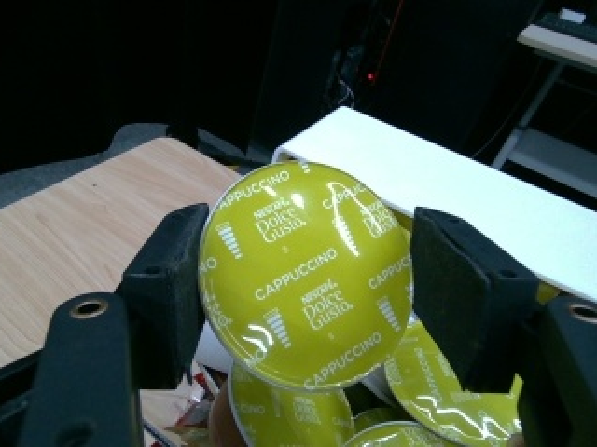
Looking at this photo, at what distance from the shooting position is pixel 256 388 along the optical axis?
0.127 metres

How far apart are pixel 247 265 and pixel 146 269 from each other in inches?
1.00

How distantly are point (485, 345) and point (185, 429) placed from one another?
0.178 meters

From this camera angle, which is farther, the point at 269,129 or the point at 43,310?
the point at 269,129

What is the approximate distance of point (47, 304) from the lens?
1.193 ft

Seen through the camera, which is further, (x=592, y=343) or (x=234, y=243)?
(x=234, y=243)

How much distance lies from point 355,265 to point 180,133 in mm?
1642

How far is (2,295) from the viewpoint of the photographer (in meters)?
0.360

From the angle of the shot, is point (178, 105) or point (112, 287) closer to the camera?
point (112, 287)

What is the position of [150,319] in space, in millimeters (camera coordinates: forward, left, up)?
(72, 27, -18)

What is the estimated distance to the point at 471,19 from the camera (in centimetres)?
135.1

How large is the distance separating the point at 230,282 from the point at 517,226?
0.416 ft

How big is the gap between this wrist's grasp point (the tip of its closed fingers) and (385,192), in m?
0.066

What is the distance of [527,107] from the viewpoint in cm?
153.5

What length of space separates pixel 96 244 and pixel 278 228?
0.398m

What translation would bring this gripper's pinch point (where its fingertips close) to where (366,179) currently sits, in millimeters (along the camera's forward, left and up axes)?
(58, -25, 27)

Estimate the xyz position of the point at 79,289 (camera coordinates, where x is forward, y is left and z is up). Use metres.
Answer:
(0.383, 0.214, -0.065)

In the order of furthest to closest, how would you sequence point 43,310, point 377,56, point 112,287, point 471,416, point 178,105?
point 377,56 → point 178,105 → point 112,287 → point 43,310 → point 471,416

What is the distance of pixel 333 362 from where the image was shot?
3.62 inches

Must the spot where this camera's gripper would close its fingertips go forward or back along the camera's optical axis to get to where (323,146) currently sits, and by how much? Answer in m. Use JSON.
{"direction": "forward", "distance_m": 0.072}

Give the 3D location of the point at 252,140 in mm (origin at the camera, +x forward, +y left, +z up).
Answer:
(1626, 186, 334)

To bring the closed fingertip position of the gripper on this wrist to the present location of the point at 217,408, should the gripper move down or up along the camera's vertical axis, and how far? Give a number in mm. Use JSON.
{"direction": "down", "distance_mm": 54}

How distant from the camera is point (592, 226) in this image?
17.6cm

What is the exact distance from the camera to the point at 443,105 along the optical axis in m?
1.524

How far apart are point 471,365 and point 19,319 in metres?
0.394

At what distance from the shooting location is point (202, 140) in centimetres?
170.7

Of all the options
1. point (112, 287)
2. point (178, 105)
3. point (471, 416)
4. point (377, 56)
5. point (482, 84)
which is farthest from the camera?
point (377, 56)
